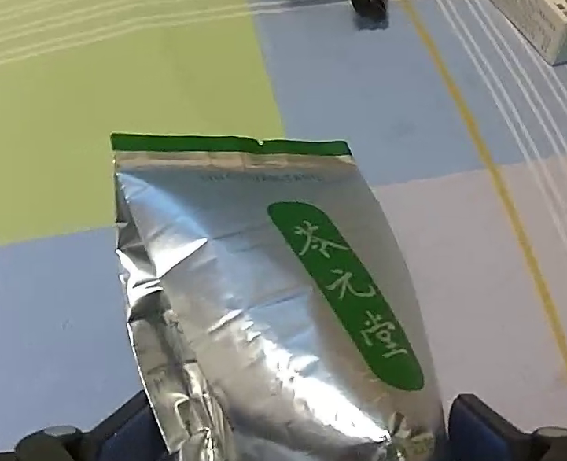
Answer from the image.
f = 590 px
<question>I'm wondering how far point [341, 169] is from the silver foil pouch at [276, 327]. Report lengths in cm.</question>
<answer>6.2 cm</answer>
<question>I'm wondering how far point [172, 149] is from point [355, 110]. Report lengths in cm.</question>
<answer>8.7 cm</answer>
<question>I'm wondering how far point [291, 208] is from point [382, 427]. Report lengths in cm.</question>
<answer>6.1 cm</answer>
